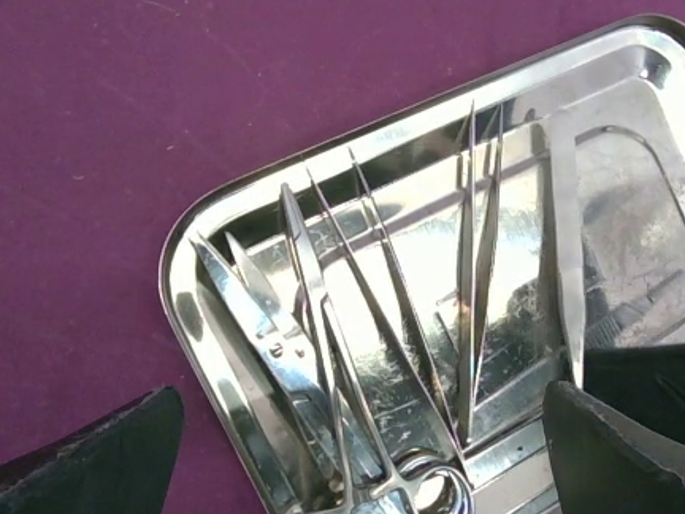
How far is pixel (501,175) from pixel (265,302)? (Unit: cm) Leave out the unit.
10.5
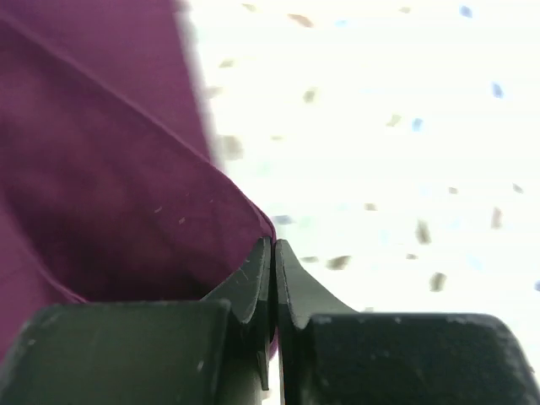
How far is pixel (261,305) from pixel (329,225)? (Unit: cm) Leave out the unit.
19.2
